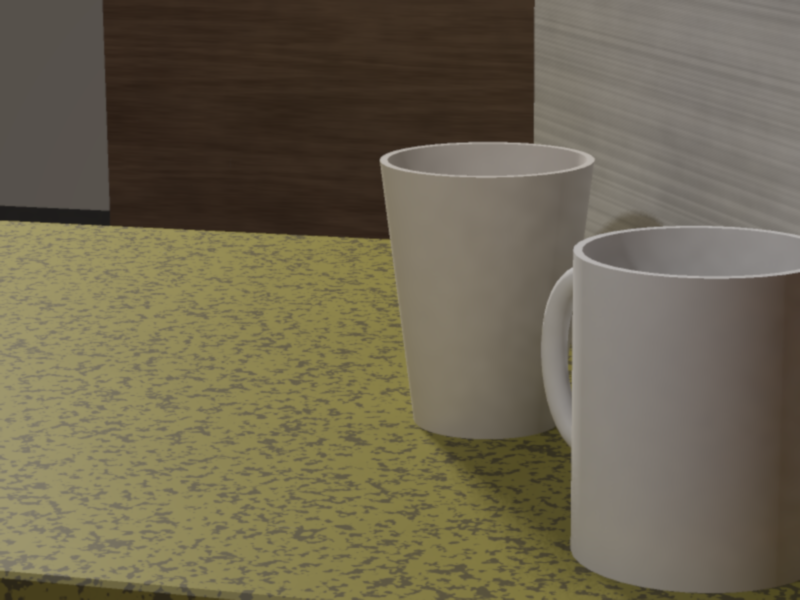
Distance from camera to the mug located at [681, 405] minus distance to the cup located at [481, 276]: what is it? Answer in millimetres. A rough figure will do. -173
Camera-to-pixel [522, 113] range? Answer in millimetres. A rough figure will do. 1610
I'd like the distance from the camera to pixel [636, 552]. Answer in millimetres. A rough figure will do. 800
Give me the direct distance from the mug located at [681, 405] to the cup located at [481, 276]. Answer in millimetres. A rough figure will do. 189
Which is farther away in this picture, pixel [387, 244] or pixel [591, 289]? pixel [387, 244]
